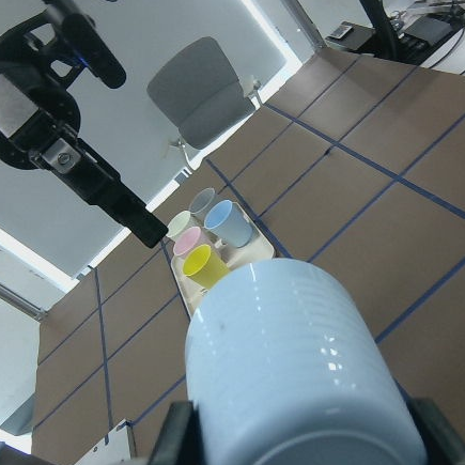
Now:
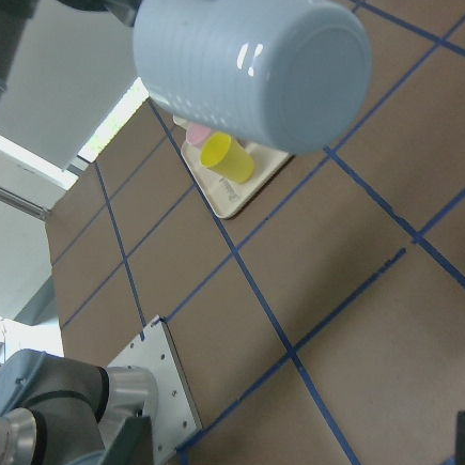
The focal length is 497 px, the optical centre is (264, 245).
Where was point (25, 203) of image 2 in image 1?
[24, 304]
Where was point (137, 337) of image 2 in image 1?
[102, 440]
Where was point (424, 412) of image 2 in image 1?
out of view
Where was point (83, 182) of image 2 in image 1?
[82, 286]
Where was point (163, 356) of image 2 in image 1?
[122, 461]
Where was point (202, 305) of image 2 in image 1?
[168, 410]
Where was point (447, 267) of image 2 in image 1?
hidden
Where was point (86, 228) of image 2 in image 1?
[75, 330]
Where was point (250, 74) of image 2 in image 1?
moved
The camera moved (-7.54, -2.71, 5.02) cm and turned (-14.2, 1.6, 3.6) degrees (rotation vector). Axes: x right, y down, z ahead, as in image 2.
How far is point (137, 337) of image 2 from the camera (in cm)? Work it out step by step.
Match in image 1: (102, 440)
Lens distortion: small
Corrected for the turn = (102, 440) rotated by (14.2, -1.6, -3.6) degrees = (106, 319)
Disparity in x = 106 - 137 = -31 px
Pixels from centre = 106 - 264 = -158 px
Depth = (focal length * move right - pixels from centre * move ahead) / disparity = (497 * (-7.54) - (-158) * 5.02) / (-31) = (-3747.38 - (-793.16)) / (-31) = -2954.22 / (-31) = 95.3 cm
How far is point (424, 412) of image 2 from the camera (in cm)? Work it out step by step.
Match in image 1: out of view, so can't triangulate
Depth by eye ≈ 56.3 cm
